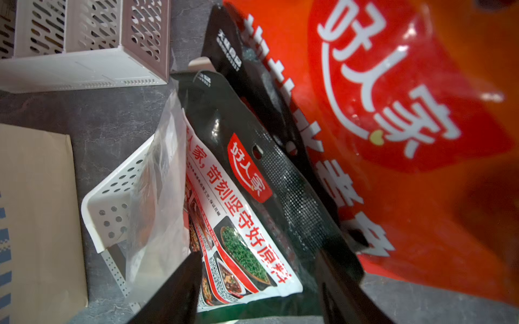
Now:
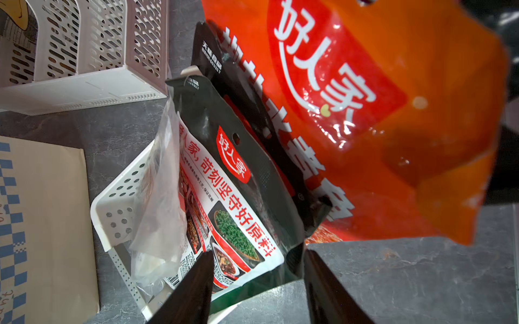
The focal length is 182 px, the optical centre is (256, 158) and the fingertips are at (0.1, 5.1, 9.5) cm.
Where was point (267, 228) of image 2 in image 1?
[282, 252]
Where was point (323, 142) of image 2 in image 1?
[367, 172]
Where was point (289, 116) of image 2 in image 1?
[322, 134]
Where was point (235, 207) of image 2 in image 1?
[246, 225]
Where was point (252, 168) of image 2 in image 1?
[273, 187]
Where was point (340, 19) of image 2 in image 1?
[429, 25]
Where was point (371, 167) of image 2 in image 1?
[430, 212]
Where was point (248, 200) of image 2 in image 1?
[261, 219]
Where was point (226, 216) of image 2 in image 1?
[235, 234]
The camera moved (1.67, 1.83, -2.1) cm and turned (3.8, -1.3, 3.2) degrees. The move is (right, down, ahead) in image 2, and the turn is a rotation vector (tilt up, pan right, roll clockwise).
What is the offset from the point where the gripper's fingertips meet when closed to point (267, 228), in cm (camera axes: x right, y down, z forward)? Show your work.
In image 1: (282, 252)
Lens distortion: small
Corrected for the turn = (282, 252) rotated by (-3.8, 1.3, -3.2) degrees = (293, 266)
Disparity in y = 266 - 228 = 38 px
Pixels from centre = 266 - 158 = 108 px
Depth = (focal length * move down - pixels from centre * move ahead) / disparity = (182 * 1.83 - 108 * (-2.1)) / 38 = (333.06 - (-226.8)) / 38 = 559.86 / 38 = 14.7 cm
Right of the camera ≈ 0.9 cm
Down from the camera ≈ 5.2 cm
From the fingertips = (right, down, depth) - fingertips = (0.9, 5.2, 14.7) - (0.1, 5.1, 9.5) = (0.8, 0.1, 5.2) cm
Would closing now pinch that exact spot? no
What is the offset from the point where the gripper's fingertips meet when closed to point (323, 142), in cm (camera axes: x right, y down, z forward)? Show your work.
In image 1: (367, 172)
Lens distortion: small
Corrected for the turn = (367, 172) rotated by (-3.8, 1.3, -3.2) degrees = (374, 178)
Disparity in x = 374 - 323 = 51 px
Pixels from centre = 374 - 256 = 118 px
Depth = (focal length * move right - pixels from centre * move ahead) / disparity = (182 * 1.67 - 118 * (-2.1)) / 51 = (303.94 - (-247.8)) / 51 = 551.74 / 51 = 10.8 cm
Right of the camera = (x - centre x) * depth / focal length = (323 - 256) * 10.8 / 182 = 4.0 cm
Down from the camera = (y - centre y) * depth / focal length = (142 - 158) * 10.8 / 182 = -0.9 cm
From the fingertips = (right, down, depth) - fingertips = (4.0, -0.9, 10.8) - (0.1, 5.1, 9.5) = (3.9, -6.0, 1.3) cm
Would closing now pinch that exact spot? no
